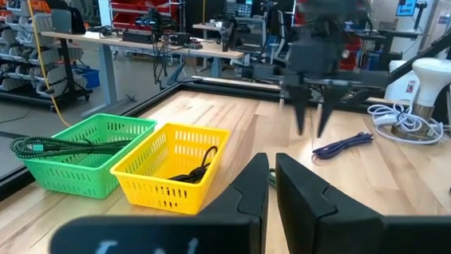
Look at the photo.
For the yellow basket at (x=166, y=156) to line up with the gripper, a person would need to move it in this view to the right.
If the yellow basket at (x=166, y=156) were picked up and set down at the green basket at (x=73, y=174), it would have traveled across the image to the left.
